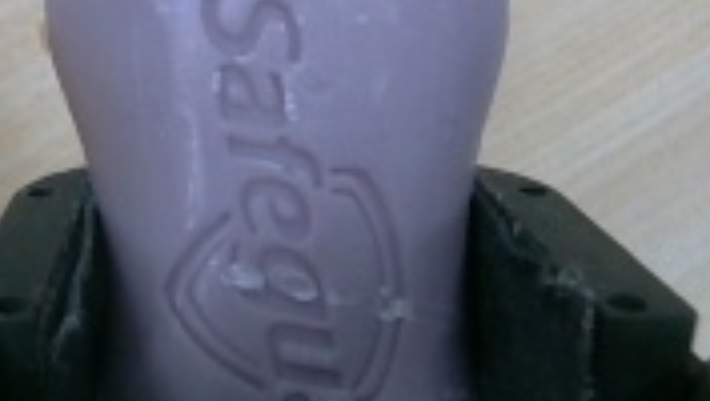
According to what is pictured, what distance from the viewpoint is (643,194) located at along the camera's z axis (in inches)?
7.14

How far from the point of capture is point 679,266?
18.4 centimetres

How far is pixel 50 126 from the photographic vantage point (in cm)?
15.7

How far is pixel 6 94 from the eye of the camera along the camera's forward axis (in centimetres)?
15.5

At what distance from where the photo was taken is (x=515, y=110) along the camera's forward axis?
0.175m

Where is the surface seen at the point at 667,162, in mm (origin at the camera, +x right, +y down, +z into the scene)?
(60, -8, 182)

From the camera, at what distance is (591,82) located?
0.584ft

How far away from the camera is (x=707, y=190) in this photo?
184mm

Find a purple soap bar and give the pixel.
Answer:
(282,154)

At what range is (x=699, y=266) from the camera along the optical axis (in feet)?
0.606
